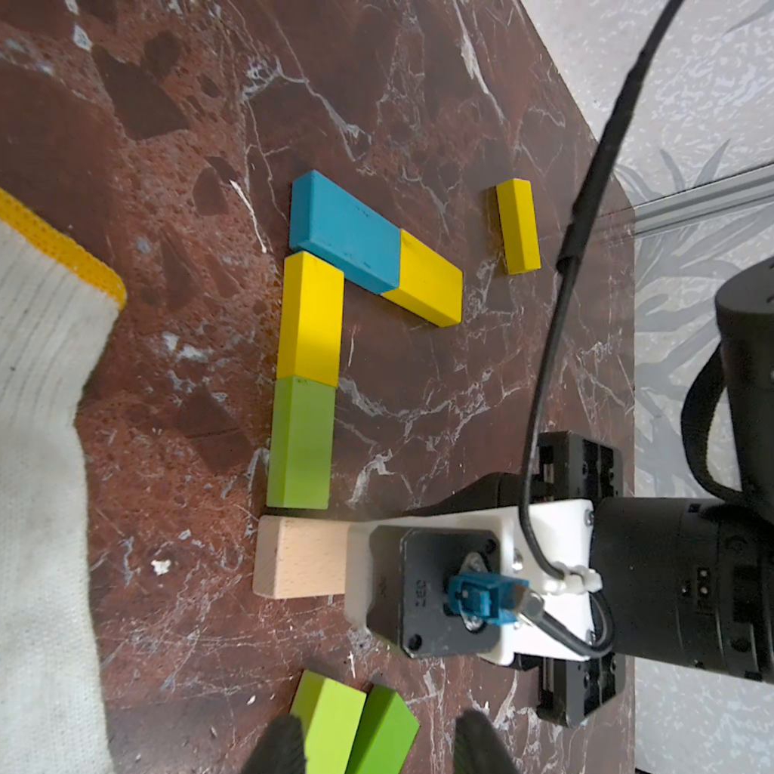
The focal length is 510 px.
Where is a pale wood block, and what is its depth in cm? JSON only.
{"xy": [300, 545], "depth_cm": 20.2}
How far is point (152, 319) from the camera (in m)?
0.174
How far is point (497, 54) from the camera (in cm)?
38.0
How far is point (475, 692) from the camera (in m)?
0.332
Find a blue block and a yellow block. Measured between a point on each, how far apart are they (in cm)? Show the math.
Blue block: pixel (340, 228), depth ≈ 22.4 cm
Yellow block: pixel (430, 281), depth ≈ 27.8 cm
Difference across the image ≈ 4.6 cm
Depth difference = 27.8 − 22.4 = 5.4 cm
Total distance = √(difference across the image² + depth difference²) = √(4.6² + 5.4²) = 7.1 cm
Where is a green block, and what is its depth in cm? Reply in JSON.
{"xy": [390, 725], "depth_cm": 24.2}
